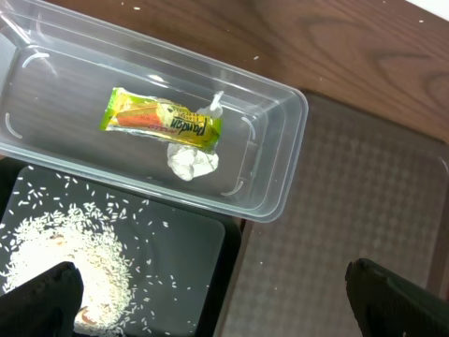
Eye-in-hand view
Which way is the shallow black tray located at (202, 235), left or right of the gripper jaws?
left
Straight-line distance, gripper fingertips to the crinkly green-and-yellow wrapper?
27.0 cm
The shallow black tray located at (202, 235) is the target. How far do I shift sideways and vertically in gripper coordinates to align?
1.1 cm to the left, 16.6 cm down
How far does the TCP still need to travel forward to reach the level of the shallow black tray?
23.0 cm
